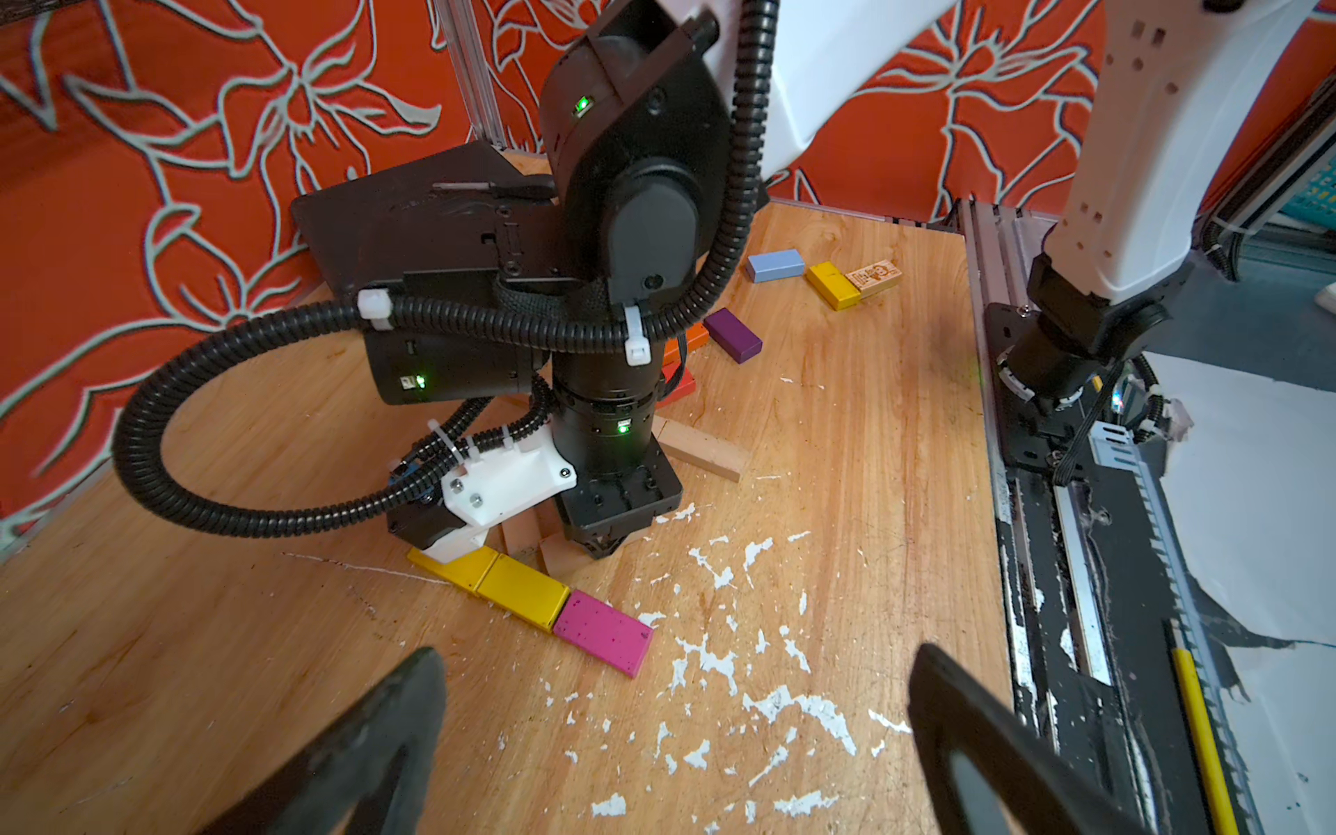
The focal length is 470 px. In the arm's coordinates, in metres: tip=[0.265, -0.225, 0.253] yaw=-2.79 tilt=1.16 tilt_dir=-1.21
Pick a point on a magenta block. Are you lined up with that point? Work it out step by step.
Magenta block: at (603, 627)
Where the gripper would land if lowered straight down: (684, 763)
Gap right in the image ≈ -0.053 m
Gap up in the image ≈ 0.067 m
Image right, in the arm's axes = (cos(yaw), sin(yaw)) = (cos(-2.79), sin(-2.79)) = (-0.939, -0.344)
Image up, in the arm's axes = (-sin(yaw), cos(yaw)) = (0.344, -0.939)
Move = gap right × image right + gap up × image up = -0.053 × (-0.939, -0.344) + 0.067 × (0.344, -0.939) = (0.073, -0.045) m
Target = tip + move = (0.265, -0.225) + (0.073, -0.045) = (0.338, -0.270) m
Distance to move = √(0.073² + (-0.045)²) = 0.086 m
Lined up (within 0.02 m)? 0.086 ≥ 0.02, so no
